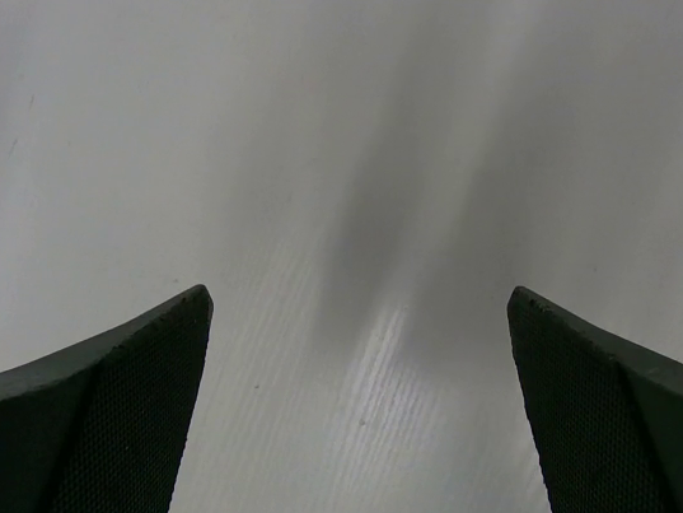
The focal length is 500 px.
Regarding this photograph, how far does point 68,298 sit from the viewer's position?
0.910ft

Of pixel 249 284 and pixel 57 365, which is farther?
pixel 249 284

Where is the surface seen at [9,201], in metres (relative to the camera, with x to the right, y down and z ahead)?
(-0.190, -0.031, 0.289)

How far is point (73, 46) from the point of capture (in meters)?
0.28

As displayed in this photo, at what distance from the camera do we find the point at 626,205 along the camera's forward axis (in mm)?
207

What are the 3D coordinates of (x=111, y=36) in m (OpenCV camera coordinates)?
(-0.124, -0.118, 0.273)

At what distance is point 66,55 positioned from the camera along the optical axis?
0.920 feet

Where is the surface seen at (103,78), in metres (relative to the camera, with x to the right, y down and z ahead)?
(-0.128, -0.096, 0.274)

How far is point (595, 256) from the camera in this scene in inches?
8.25

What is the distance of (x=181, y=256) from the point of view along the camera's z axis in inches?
10.21

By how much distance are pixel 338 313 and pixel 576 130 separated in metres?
0.13

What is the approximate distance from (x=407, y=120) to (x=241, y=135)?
0.274 feet

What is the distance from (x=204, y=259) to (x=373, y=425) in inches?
4.65

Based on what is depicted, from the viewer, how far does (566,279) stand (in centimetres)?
21.2

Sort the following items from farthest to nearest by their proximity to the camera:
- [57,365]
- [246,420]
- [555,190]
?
[246,420] > [555,190] > [57,365]

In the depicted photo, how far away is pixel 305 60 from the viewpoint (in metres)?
0.24

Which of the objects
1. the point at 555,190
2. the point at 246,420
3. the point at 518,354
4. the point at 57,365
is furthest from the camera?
the point at 246,420

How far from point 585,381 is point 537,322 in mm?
33

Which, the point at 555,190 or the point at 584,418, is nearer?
the point at 584,418

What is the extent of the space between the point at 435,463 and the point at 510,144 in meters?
0.15

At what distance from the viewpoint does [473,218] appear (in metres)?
0.22

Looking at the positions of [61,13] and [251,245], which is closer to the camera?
[251,245]

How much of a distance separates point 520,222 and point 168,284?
17.7cm
